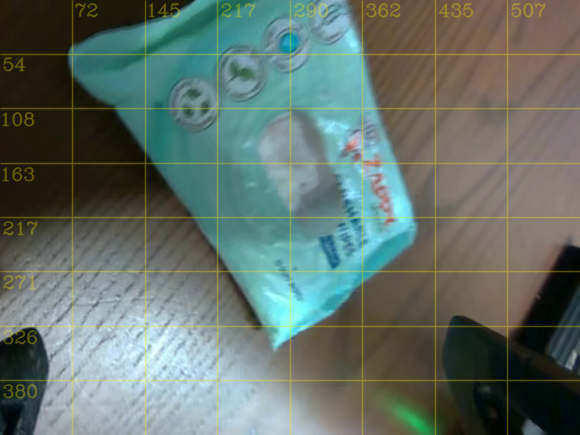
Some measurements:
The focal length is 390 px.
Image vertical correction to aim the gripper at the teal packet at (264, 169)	Up
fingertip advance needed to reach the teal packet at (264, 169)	5cm
